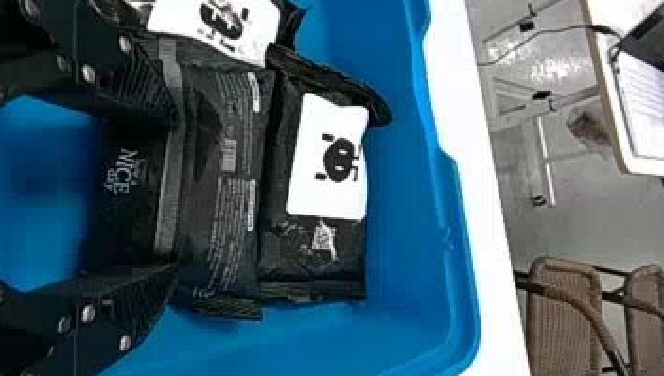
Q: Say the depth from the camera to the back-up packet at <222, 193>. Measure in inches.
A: 7.7 inches.
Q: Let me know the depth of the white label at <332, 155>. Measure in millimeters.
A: 241 millimeters.
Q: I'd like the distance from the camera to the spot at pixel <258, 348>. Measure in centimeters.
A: 23.1 centimeters.
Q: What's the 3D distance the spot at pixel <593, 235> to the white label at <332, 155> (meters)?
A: 2.688 meters.
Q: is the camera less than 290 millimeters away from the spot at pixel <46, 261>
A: Yep.
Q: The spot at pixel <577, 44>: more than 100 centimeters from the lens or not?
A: Yep.
